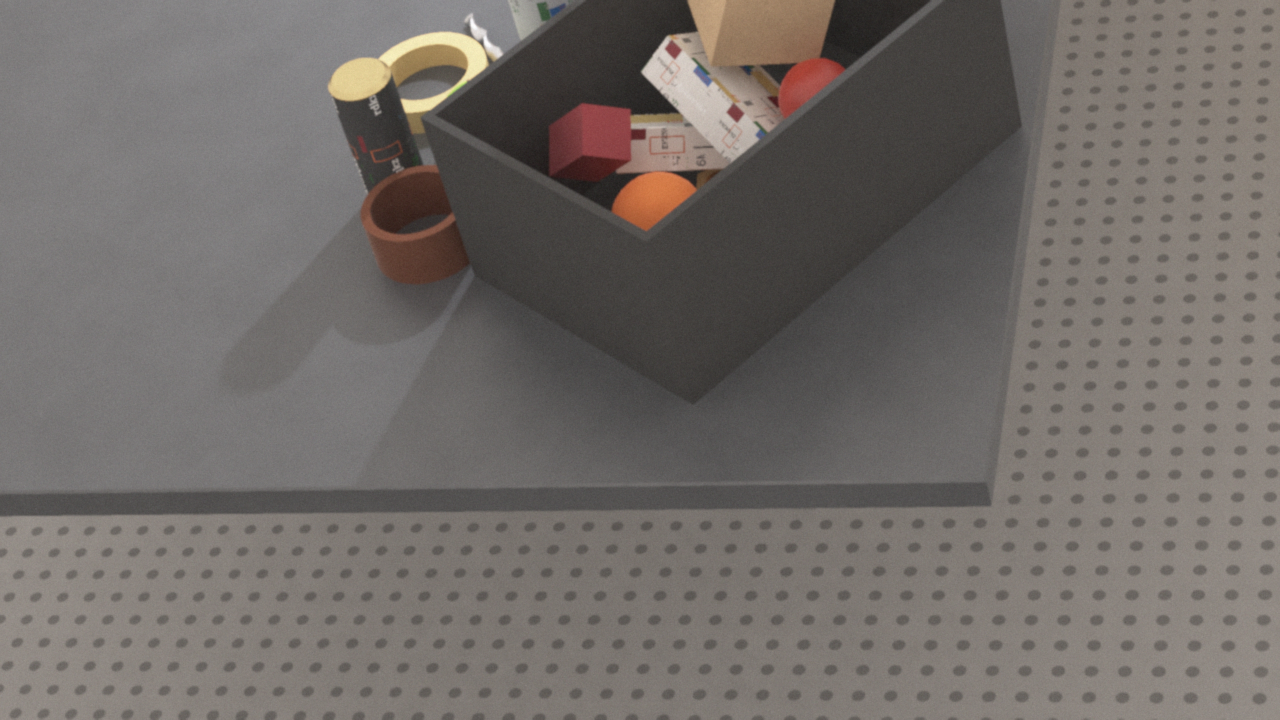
[request] For the can at x=373, y=120 and the point at x=702, y=518, whose distance to the camera is larger?
[reply] The point at x=702, y=518.
[request] For the point at x=410, y=33 and the point at x=893, y=68, whose distance to the camera is larger?
[reply] The point at x=410, y=33.
[request] For the point at x=290, y=106 and the point at x=633, y=288, whose distance to the camera is larger?
[reply] The point at x=290, y=106.
[request] Judge whether the block at x=590, y=142 lies more than 3 metres away from the camera.
[reply] No.
[request] In this image, is the point at x=765, y=232 over 1.4 metres away from the camera?
[reply] Yes.
[request] The point at x=663, y=258 is how far from the camera? No need to be exact.
[reply] 2.2 metres.
[request] What distance separates the block at x=590, y=142 from the can at x=373, y=120? No need to be exact.
[reply] 0.2 metres.
